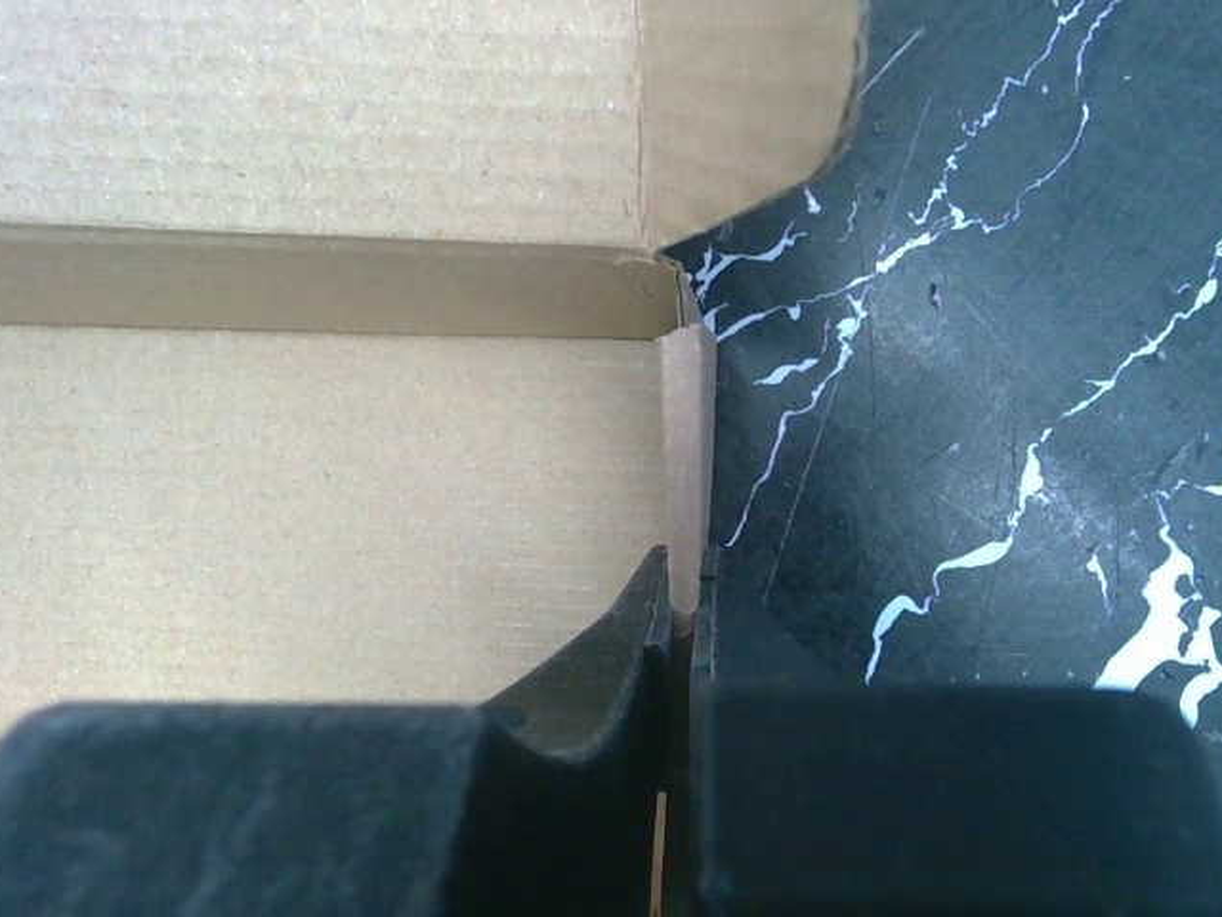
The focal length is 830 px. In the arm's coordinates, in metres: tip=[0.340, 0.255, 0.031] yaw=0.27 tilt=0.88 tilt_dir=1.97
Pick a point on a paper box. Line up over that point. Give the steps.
Paper box: at (321, 348)
Spot straight below the gripper: (706, 556)
Error right in the image ≈ -0.074 m
Error up in the image ≈ 0.041 m
Image right, in the arm's axes = (cos(yaw), sin(yaw)) = (cos(0.27), sin(0.27)) = (0.964, 0.267)
Image up, in the arm's axes = (-sin(yaw), cos(yaw)) = (-0.267, 0.964)
Move = error right × image right + error up × image up = -0.074 × (0.964, 0.267) + 0.041 × (-0.267, 0.964) = (-0.082, 0.020) m
Goal = tip + move = (0.340, 0.255) + (-0.082, 0.020) = (0.258, 0.275) m
Length of the move = √((-0.082)² + 0.020²) = 0.084 m
Lined up before the move (within 0.02 m)? 0.084 ≥ 0.02, so no
